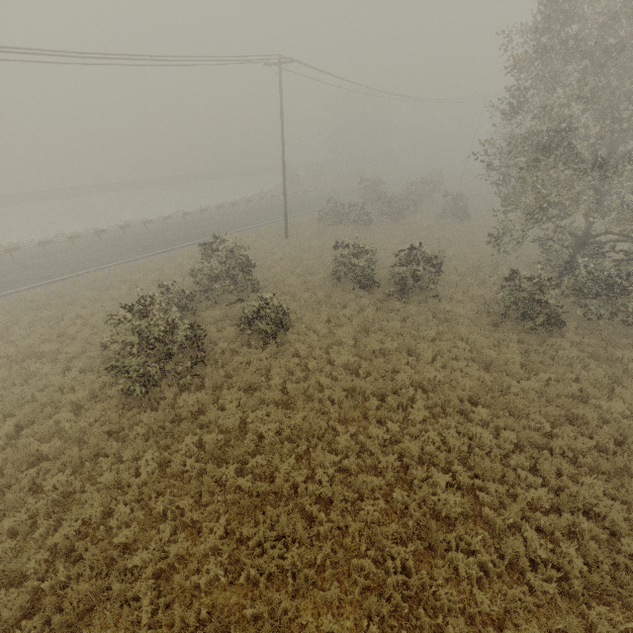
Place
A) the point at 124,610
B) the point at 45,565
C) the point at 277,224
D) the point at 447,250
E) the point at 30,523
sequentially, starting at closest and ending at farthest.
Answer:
the point at 124,610 < the point at 45,565 < the point at 30,523 < the point at 447,250 < the point at 277,224

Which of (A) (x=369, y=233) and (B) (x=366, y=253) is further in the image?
(A) (x=369, y=233)

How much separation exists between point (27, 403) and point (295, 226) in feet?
77.3

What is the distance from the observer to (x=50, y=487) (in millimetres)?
8141

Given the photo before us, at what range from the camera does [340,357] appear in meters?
12.9

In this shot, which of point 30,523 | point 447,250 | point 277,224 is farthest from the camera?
point 277,224

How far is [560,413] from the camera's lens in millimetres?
10227

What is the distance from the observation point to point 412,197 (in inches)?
1308

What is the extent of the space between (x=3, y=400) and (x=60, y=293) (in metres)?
8.63

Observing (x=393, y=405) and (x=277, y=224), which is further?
(x=277, y=224)

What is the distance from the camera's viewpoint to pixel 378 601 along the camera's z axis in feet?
20.3

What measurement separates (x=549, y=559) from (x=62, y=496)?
11858 mm

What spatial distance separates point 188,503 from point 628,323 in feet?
62.4

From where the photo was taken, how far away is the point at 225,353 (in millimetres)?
13656

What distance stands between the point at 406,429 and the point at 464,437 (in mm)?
1633

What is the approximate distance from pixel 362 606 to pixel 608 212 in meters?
16.4

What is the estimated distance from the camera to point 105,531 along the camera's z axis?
757 centimetres

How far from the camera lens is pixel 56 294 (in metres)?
18.5

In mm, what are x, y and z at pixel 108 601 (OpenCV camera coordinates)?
(-4039, 5536, 6141)

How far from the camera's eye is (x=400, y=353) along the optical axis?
1300 cm

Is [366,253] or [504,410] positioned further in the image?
[366,253]
